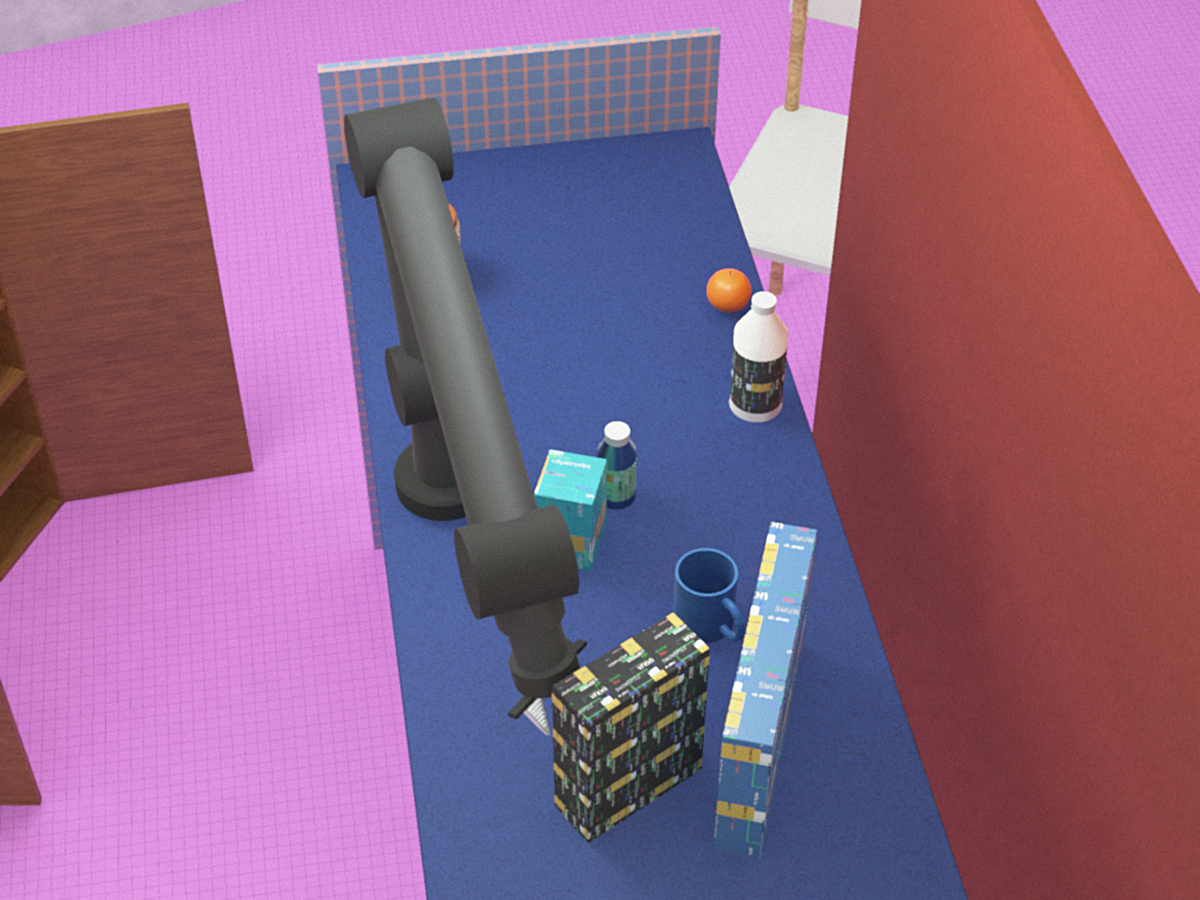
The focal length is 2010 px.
<question>How far is the box located at x=764, y=690 from where the picture was taken (meters)? Return JSON.</question>
<answer>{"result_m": 2.07}</answer>
<question>How far away does the mug located at x=708, y=595 sit from the point where this was shot (meters)? Return JSON.</question>
<answer>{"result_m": 2.31}</answer>
<question>Depth of the bottle located at x=619, y=465 from the viewer (meters)? Return JSON.</question>
<answer>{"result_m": 2.46}</answer>
